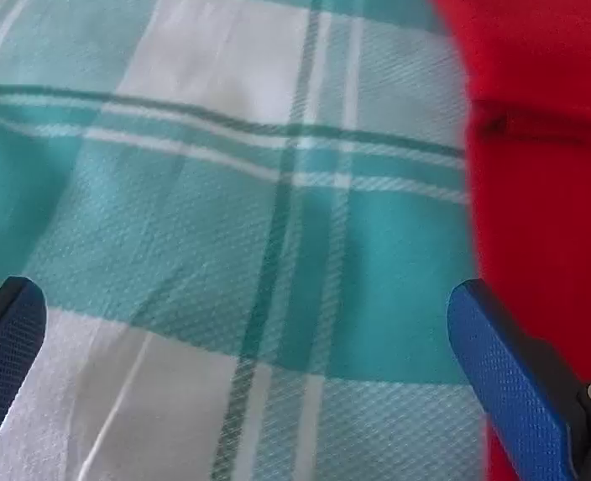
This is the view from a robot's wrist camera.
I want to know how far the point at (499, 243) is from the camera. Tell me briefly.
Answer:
About 17.1 centimeters.
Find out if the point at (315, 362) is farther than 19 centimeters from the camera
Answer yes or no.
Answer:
No
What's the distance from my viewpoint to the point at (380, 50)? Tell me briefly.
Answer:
Roughly 22.2 centimeters.
